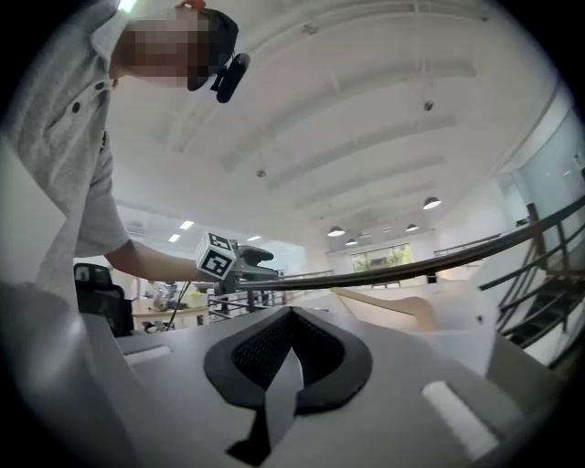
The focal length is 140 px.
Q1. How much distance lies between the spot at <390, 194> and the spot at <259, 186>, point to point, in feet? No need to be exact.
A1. 15

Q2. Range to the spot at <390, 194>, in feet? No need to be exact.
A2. 14

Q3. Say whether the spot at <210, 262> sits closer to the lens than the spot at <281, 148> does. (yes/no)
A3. yes

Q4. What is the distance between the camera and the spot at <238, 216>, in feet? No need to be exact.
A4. 10

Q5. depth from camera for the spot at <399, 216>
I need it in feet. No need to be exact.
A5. 18

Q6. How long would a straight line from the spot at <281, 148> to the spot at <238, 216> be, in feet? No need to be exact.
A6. 6

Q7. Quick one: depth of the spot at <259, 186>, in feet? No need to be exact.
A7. 13

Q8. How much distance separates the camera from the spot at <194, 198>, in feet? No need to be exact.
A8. 8

